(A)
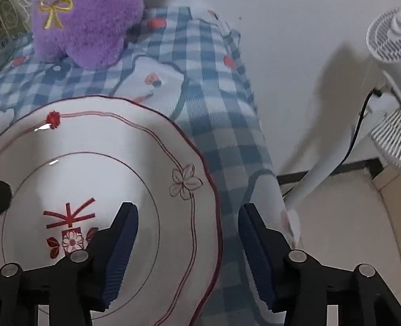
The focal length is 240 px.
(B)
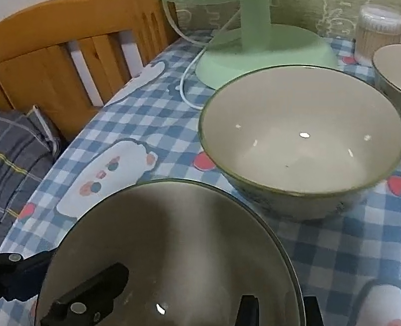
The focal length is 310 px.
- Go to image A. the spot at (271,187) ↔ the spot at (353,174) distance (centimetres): 107.7
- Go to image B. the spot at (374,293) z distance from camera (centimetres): 15.2
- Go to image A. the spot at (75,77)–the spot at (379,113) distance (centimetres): 42.1
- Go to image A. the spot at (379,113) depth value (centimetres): 30.6
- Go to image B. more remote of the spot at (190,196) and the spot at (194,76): spot at (194,76)
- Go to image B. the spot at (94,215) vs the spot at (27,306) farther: spot at (27,306)
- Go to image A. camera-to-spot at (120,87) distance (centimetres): 20.1
